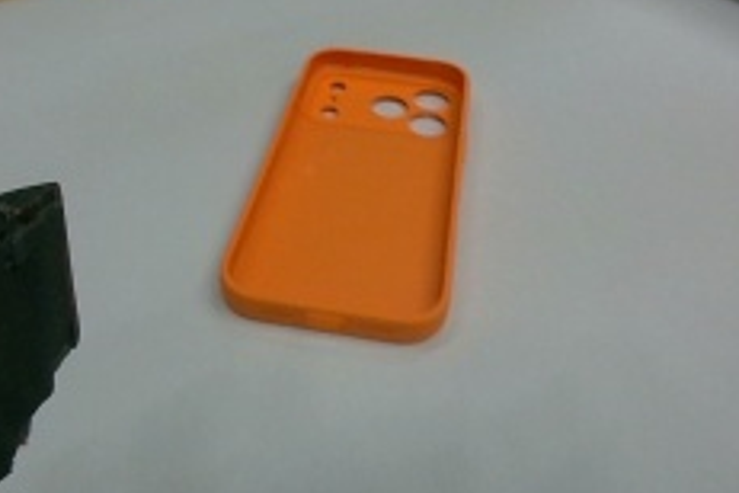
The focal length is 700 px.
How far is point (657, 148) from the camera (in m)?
0.301
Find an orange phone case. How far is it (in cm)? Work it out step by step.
Pixel: (353, 190)
Opposite edges: (257, 178), (459, 207)
Apparent span = sqrt((459 - 257)^2 + (207 - 178)^2) = 204 px
Actual span: about 7.7 cm
Depth = focal length * actual span / apparent span = 700 * 7.7 / 204 = 26.4 cm
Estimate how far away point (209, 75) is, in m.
0.332
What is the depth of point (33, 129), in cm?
29.3
